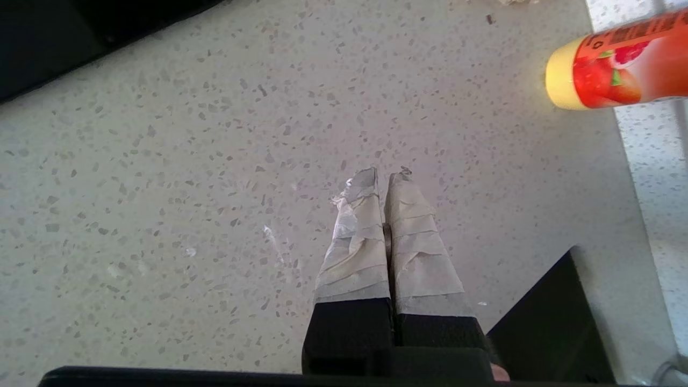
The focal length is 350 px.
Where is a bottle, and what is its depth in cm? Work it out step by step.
Position in the image: (620, 67)
Opposite edges: (614, 28), (624, 104)
Span in pixels = √((624 − 614)² + (104 − 28)²) = 77 px
Actual span ≈ 5.1 cm
Depth = focal length × actual span / span in pixels = 350 × 5.1 / 77 = 23.2 cm
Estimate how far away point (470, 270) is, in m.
0.266
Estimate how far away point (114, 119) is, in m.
0.161
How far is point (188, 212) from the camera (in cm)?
17.7
